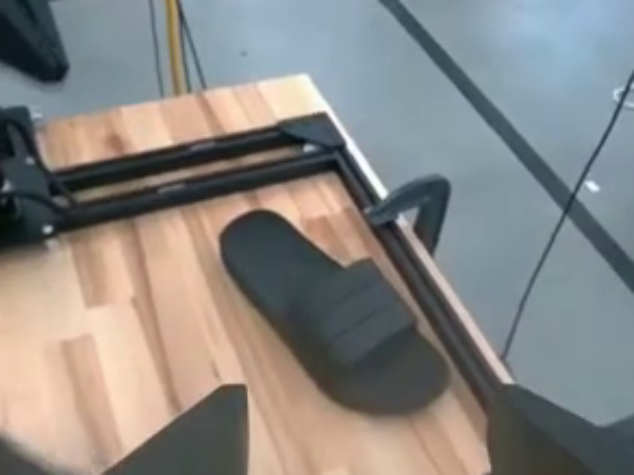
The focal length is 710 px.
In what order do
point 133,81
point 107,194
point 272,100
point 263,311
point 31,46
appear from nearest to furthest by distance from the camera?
point 31,46 → point 263,311 → point 107,194 → point 272,100 → point 133,81

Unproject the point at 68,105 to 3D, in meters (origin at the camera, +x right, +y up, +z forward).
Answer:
(-0.768, 0.405, 2.203)

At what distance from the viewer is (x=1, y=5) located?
0.275 metres

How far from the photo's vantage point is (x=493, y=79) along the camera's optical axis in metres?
2.483

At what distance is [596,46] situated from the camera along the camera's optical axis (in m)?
2.664

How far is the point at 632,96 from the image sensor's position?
2451mm

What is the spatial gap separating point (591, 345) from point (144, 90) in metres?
1.534

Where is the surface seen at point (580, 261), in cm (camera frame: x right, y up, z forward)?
(70.6, -6.6, 189.9)

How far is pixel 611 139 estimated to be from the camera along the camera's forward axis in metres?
2.271

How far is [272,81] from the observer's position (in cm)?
90.7

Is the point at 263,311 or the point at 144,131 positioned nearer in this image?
the point at 263,311

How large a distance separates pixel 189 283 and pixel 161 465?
60.8 cm

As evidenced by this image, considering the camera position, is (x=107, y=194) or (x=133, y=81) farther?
(x=133, y=81)

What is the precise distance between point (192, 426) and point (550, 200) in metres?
2.095

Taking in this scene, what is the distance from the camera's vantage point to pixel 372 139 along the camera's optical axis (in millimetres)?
2204

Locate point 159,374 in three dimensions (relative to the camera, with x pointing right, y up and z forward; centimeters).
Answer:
(-13.6, -11.8, 60.2)

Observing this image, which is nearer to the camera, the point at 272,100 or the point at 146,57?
the point at 272,100

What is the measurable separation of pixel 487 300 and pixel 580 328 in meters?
0.236

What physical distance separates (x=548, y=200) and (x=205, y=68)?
1.194m

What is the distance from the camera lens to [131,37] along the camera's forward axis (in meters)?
2.479

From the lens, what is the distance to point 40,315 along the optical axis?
0.634m

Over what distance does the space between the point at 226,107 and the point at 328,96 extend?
1515 millimetres

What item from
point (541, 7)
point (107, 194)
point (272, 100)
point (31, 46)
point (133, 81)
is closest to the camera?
point (31, 46)
